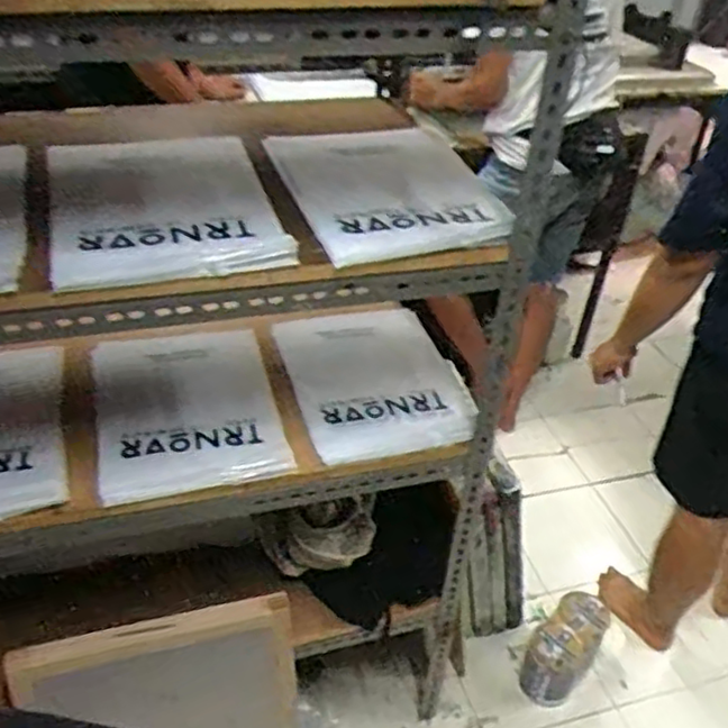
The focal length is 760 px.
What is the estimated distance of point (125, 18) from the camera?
620mm

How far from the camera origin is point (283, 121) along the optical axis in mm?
1157

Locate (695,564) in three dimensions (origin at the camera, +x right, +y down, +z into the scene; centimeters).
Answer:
(68.3, 41.2, 156.9)

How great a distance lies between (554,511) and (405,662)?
63.4 cm

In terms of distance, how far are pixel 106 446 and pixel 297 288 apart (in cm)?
37.5

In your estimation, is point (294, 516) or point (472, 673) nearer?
point (294, 516)

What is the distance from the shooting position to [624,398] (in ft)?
7.546

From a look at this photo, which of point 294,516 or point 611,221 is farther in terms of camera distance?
point 611,221

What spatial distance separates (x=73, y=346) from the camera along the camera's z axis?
45.46 inches

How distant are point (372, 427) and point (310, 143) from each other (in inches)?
16.39

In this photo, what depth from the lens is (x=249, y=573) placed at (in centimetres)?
128.6

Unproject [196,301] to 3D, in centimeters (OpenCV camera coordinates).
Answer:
(-17.7, -6.6, 80.3)

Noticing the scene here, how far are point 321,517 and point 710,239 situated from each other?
2.439ft

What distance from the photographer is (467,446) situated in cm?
110.1

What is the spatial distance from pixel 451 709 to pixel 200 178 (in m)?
1.187

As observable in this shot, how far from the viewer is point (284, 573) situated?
1.279m

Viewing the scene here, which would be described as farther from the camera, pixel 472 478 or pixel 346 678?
pixel 346 678

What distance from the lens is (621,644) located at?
5.603 feet

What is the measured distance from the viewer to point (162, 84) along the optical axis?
164.4 centimetres

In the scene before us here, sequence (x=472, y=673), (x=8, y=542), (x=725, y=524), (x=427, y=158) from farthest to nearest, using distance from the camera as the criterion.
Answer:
(x=472, y=673) > (x=725, y=524) > (x=427, y=158) > (x=8, y=542)

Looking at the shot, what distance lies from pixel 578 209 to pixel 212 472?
50.22 inches

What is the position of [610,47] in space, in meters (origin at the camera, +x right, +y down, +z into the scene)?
(0.571, -0.732, 1.766)

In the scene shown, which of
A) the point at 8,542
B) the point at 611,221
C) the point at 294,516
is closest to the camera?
the point at 8,542
